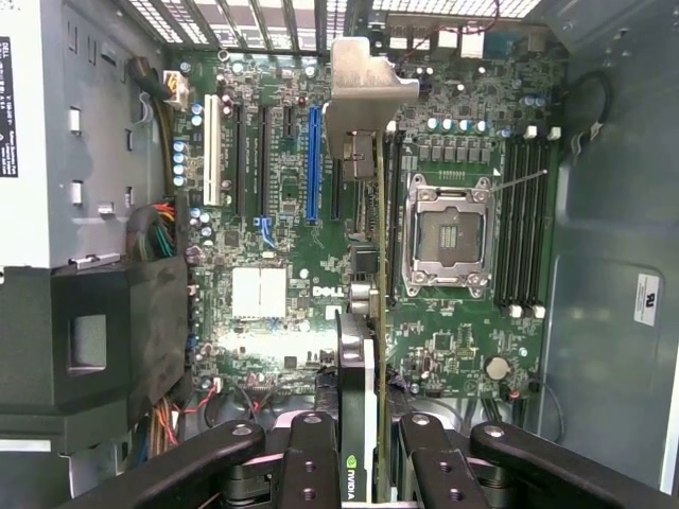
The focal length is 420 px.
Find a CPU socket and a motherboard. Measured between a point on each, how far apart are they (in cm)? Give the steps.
CPU socket: pixel (449, 220), depth: about 35.0 cm
Motherboard: pixel (279, 222), depth: about 34.8 cm
Offset across the image: about 14.2 cm
Depth offset = 35.0 - 34.8 = 0.2 cm
Distance = sqrt(offset across the image^2 + depth offset^2) = sqrt(14.2^2 + 0.2^2) = 14.2 cm
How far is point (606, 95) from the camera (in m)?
0.290
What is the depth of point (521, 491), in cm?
9.4
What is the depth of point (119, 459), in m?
0.275
